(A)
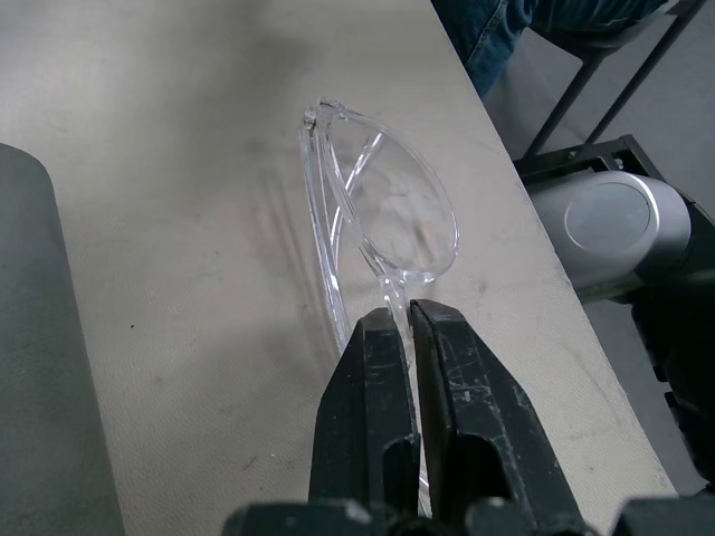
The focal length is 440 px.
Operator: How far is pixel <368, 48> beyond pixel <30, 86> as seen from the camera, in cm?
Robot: 3.3 cm.
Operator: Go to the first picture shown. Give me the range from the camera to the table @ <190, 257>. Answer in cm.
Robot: 13.2 cm.
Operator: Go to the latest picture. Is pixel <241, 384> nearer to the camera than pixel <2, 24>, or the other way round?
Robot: Pixel <241, 384>.
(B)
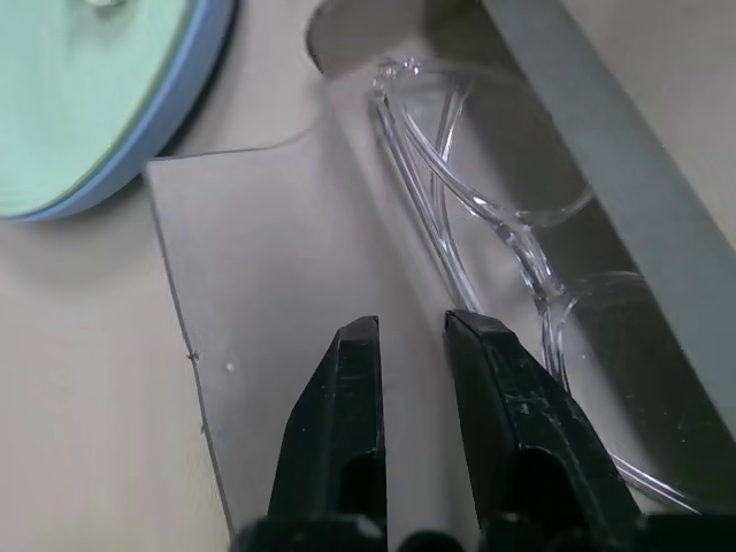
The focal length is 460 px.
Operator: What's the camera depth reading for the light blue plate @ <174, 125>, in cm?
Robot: 16.9 cm.
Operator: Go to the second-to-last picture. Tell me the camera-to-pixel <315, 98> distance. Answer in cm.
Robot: 16.3 cm.
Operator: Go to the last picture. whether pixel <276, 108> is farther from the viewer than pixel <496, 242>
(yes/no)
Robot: Yes.
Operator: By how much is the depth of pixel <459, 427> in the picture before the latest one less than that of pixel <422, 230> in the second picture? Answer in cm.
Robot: 5.7 cm.
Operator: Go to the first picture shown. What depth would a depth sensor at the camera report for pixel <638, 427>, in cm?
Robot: 13.2 cm.
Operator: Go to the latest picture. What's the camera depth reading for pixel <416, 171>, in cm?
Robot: 12.0 cm.
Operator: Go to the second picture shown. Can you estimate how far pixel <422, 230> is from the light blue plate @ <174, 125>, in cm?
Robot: 11.0 cm.
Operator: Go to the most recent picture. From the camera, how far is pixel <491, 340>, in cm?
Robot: 8.1 cm.
